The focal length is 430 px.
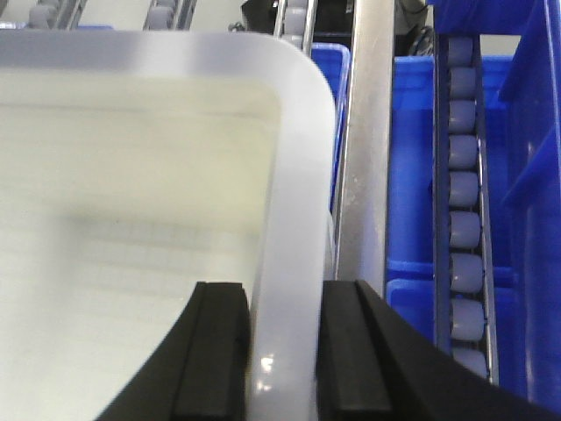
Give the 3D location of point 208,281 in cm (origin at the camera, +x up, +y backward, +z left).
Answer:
(-6.3, -31.6, 5.3)

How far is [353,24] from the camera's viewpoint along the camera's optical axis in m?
0.42

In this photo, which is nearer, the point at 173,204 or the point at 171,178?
the point at 171,178

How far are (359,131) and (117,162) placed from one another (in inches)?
9.14

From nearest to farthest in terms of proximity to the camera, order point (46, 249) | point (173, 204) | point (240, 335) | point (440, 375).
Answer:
point (440, 375) < point (240, 335) < point (173, 204) < point (46, 249)

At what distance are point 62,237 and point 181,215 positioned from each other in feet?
0.36

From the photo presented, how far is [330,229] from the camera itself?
11.3cm

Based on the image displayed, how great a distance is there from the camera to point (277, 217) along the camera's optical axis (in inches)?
4.43

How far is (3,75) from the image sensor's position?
0.14m

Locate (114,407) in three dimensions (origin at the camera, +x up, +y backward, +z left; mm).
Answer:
(-34, -69, 26)

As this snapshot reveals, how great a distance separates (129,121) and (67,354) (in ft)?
0.80

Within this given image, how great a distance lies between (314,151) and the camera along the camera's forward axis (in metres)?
0.12

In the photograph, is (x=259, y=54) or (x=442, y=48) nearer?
(x=259, y=54)

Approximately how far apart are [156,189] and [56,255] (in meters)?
0.14

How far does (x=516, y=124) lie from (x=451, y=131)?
54 millimetres

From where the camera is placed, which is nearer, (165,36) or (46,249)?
(165,36)

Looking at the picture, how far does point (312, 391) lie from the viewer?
94 mm

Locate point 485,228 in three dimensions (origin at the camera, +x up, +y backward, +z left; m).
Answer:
(-0.028, -0.364, -0.170)

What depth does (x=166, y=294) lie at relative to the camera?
33.0 cm

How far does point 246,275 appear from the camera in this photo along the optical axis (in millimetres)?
325

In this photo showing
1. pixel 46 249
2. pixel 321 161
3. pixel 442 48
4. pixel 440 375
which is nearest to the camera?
pixel 440 375

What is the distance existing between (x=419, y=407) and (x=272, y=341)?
4.0 cm

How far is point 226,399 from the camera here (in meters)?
0.07
